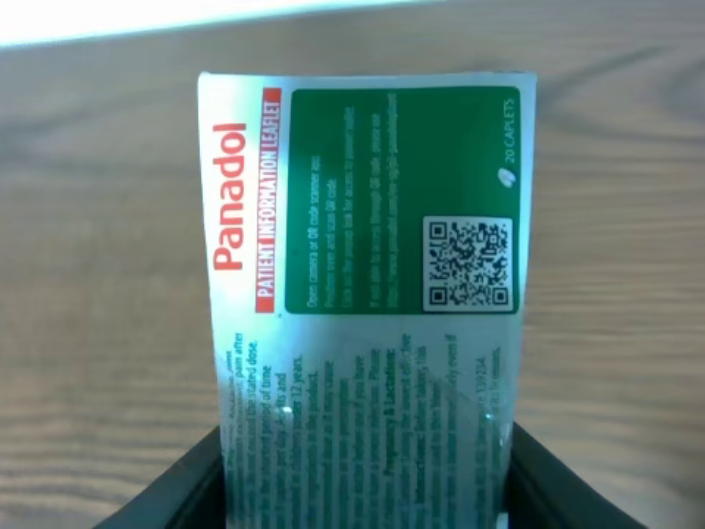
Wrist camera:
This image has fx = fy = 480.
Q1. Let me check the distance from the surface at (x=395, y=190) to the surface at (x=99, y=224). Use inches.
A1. roughly 12.7 in

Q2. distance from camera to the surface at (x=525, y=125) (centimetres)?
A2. roughly 6.9 cm

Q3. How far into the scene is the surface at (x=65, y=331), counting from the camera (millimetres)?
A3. roughly 314 mm

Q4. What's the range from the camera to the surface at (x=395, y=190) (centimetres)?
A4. roughly 7.0 cm

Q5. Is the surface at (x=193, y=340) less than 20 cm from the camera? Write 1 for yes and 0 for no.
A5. 0

